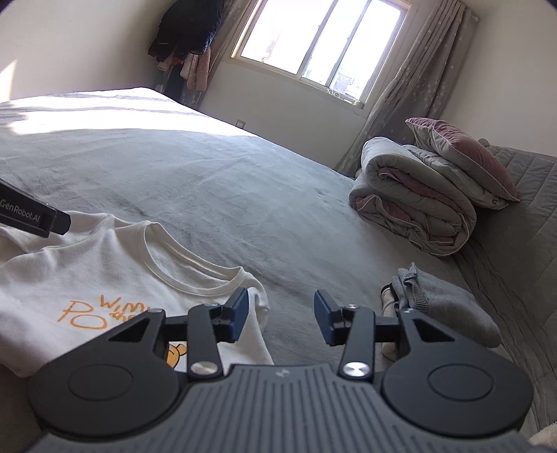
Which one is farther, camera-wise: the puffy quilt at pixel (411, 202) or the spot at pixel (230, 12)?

spot at pixel (230, 12)

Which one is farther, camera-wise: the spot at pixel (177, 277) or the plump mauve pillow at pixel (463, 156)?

plump mauve pillow at pixel (463, 156)

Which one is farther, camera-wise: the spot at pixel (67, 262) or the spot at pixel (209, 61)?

spot at pixel (209, 61)

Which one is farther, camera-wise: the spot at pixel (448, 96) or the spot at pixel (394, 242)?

spot at pixel (448, 96)

